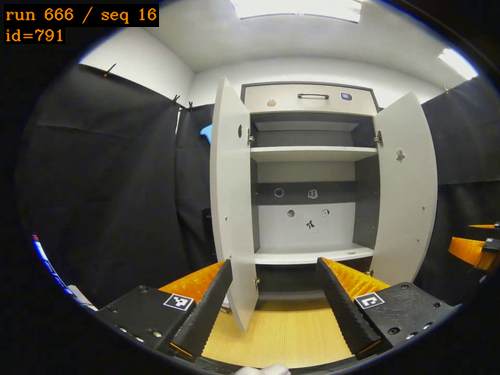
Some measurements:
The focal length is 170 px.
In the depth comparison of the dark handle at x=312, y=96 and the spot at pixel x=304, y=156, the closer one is the dark handle at x=312, y=96.
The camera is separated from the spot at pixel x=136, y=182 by 73.8 cm.
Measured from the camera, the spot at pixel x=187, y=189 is 102.2 cm away.
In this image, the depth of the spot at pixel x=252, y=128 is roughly 60.4 cm.
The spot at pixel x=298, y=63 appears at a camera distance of 130.8 cm.
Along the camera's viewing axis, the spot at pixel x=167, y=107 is 89.0 cm out.
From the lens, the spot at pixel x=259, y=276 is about 63.4 cm away.
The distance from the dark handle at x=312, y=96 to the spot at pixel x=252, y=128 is 26.7 cm.
